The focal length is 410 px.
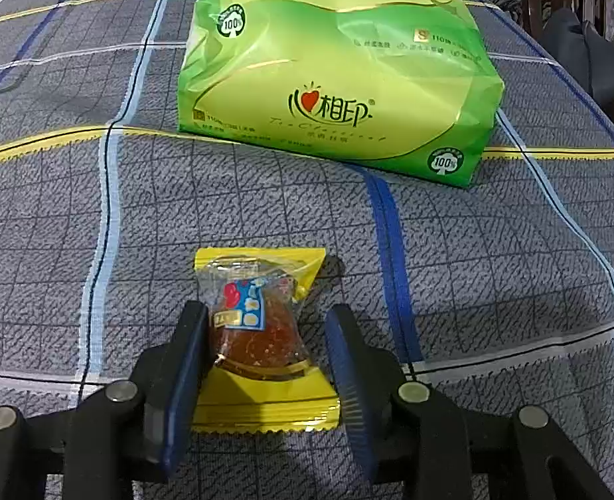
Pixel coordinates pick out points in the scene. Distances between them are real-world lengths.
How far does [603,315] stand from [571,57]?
80.3 cm

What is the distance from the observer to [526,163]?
19.0 centimetres

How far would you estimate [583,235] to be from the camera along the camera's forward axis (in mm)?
166

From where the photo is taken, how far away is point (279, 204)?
0.15 metres

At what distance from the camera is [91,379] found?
0.362 feet

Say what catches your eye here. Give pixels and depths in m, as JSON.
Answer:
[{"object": "green tissue pack", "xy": [338, 78], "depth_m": 0.141}, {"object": "checked tablecloth", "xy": [5, 246], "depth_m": 0.131}, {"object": "brown snack", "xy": [259, 271], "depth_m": 0.121}]

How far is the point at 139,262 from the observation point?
13.5cm

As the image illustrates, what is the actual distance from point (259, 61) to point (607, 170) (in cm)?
21.5

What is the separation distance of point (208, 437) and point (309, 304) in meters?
0.05

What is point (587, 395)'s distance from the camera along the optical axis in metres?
0.12

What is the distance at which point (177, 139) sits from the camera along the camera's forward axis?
16.5cm

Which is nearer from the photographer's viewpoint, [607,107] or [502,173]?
[502,173]

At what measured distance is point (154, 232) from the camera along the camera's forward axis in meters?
0.14

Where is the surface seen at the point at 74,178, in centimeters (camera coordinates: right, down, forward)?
(-10.0, -2.9, 15.3)

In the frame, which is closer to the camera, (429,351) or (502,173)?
(429,351)

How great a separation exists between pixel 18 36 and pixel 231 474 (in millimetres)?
338

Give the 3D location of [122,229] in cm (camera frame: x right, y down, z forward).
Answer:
(-6.9, -0.7, 14.2)

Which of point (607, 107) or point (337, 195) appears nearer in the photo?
point (337, 195)
